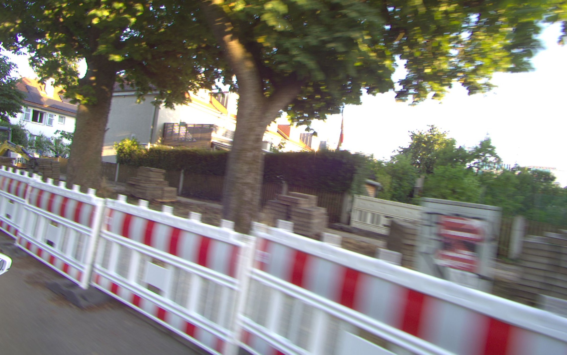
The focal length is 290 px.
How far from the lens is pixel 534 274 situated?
12.6 feet

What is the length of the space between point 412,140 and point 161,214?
112 ft

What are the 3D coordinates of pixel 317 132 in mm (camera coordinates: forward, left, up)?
(8464, -939, 1492)

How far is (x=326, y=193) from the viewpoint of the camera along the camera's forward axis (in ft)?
33.1

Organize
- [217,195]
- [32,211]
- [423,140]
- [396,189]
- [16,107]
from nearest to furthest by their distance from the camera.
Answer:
[32,211] → [217,195] → [396,189] → [16,107] → [423,140]

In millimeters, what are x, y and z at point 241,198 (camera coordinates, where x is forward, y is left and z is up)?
(5176, 772, -229)

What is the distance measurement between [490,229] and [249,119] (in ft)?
13.1

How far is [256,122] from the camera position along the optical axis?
5.45 metres

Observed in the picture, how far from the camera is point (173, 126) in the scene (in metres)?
18.2

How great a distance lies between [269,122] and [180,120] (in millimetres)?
13678

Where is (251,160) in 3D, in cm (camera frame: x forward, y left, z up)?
(535, 61, 44)

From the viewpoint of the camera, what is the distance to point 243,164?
5.22 metres

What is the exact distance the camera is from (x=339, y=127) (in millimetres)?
14060

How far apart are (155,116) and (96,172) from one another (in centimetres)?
1096

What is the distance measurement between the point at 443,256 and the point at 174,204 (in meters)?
7.21

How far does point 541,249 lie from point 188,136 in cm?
1677

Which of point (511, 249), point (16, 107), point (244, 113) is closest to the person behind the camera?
point (244, 113)

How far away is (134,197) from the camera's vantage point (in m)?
8.54

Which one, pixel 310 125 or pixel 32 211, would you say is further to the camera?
pixel 310 125

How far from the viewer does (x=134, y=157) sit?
611 inches

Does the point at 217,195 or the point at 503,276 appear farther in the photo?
the point at 217,195

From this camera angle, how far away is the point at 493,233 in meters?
3.34
